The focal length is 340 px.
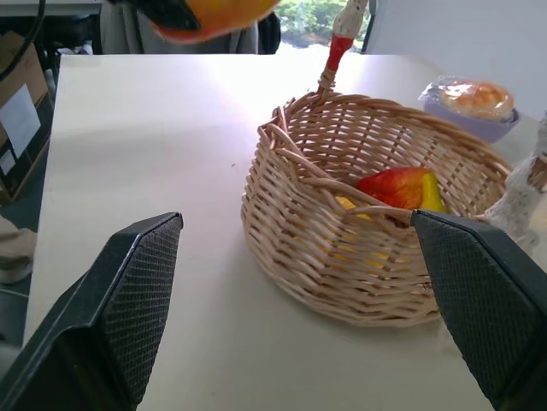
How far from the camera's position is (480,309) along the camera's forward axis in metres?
0.07

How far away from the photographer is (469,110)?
0.47 meters

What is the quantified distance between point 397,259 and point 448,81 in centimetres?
43.2

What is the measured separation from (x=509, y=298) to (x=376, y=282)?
0.14 m

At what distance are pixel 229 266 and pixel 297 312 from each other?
6.4cm

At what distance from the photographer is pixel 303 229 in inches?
8.10

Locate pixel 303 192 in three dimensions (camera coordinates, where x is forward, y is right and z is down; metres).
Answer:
(0.195, 0.020, -0.007)

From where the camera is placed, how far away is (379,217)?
0.577 ft

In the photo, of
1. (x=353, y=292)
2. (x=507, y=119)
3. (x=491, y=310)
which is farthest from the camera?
(x=507, y=119)

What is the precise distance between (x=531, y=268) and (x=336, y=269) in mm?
147

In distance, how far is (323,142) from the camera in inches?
12.92

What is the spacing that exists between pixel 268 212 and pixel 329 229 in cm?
5.1

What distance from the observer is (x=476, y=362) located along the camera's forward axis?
0.07m

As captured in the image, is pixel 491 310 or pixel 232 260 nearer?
pixel 491 310

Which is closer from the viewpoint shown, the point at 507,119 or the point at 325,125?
the point at 325,125

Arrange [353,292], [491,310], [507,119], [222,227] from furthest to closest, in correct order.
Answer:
1. [507,119]
2. [222,227]
3. [353,292]
4. [491,310]

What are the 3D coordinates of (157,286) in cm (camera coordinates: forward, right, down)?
(8.0, -2.7, 1.9)

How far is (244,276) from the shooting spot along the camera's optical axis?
258 millimetres

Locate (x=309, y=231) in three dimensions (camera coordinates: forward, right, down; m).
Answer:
(0.203, 0.024, 0.016)

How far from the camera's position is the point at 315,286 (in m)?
0.22

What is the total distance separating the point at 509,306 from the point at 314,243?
146mm

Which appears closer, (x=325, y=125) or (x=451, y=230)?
(x=451, y=230)

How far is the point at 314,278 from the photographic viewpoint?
0.22m
